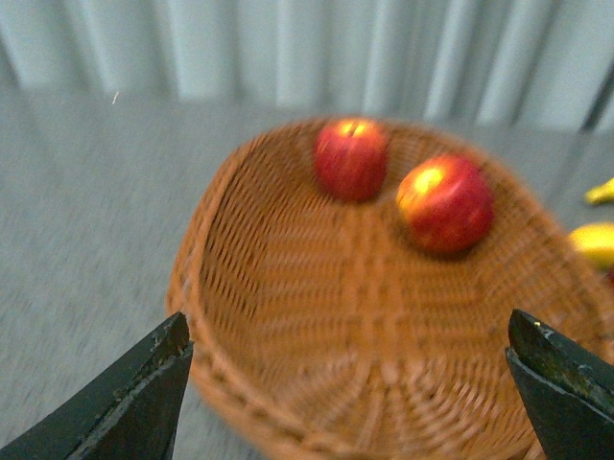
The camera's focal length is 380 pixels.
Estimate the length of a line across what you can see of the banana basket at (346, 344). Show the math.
True span ≈ 23.2 cm
Edges: (169, 289), (605, 289)
Span in pixels = 605 - 169 = 436 px
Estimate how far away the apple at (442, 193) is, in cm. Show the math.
True span ≈ 7.3 cm
Edges: (428, 159), (465, 249)
Span in pixels = √((465 - 428)² + (249 - 159)²) = 97 px
Depth = focal length × true span / span in pixels = 380 × 7.3 / 97 = 28.6 cm
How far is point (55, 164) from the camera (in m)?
0.438
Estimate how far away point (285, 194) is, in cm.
36.0
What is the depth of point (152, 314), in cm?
26.4
